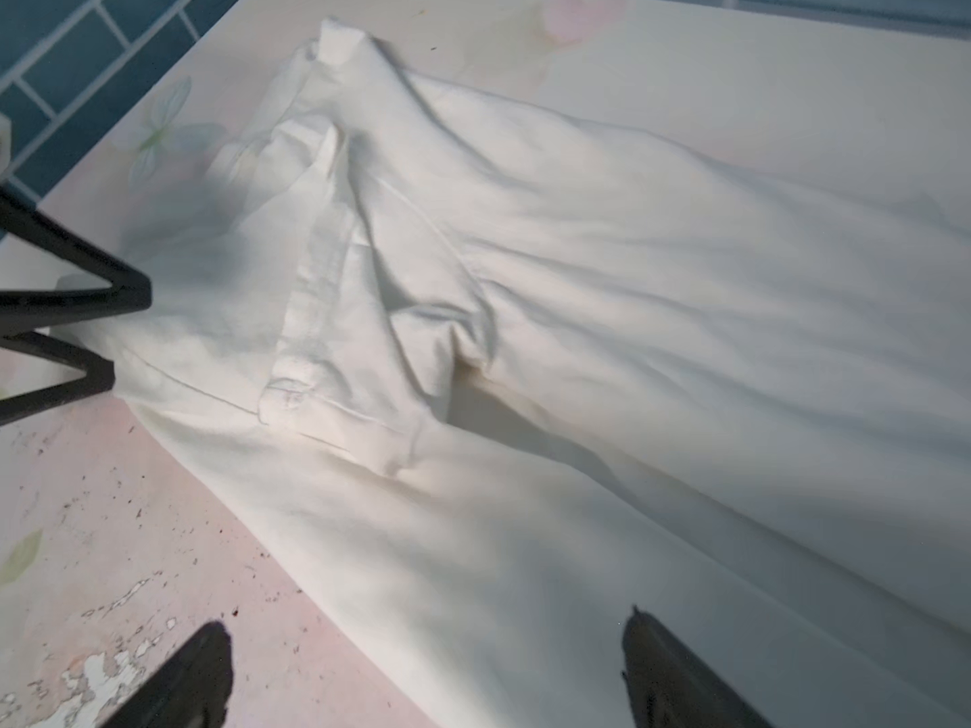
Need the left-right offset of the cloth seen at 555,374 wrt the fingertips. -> right: 6.2 centimeters
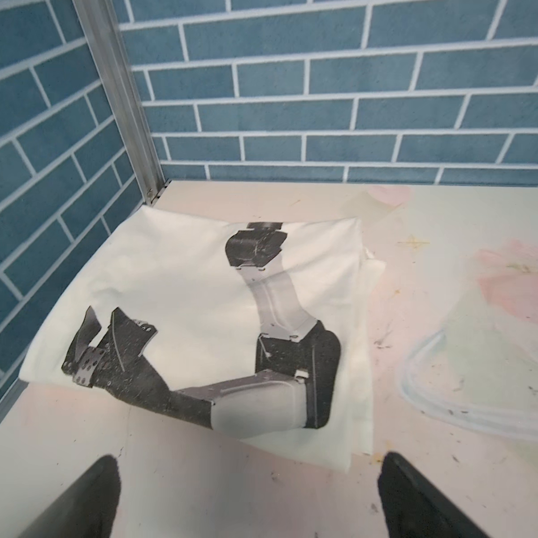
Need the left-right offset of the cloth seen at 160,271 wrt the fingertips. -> left: 8.9 centimeters
